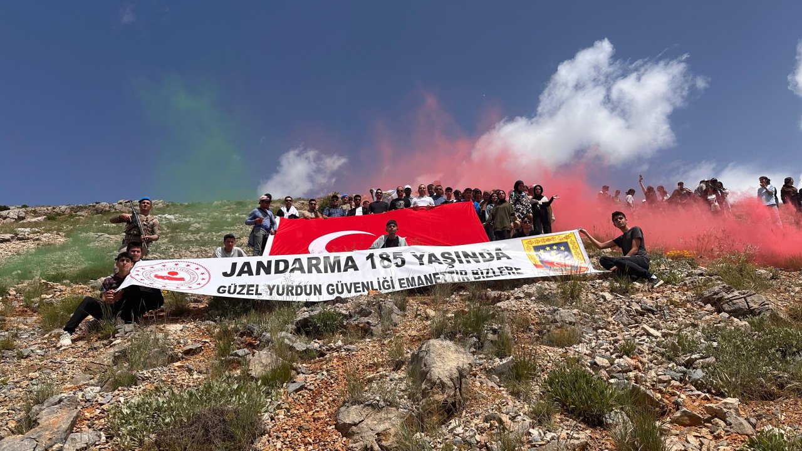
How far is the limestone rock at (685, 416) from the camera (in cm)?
360.9
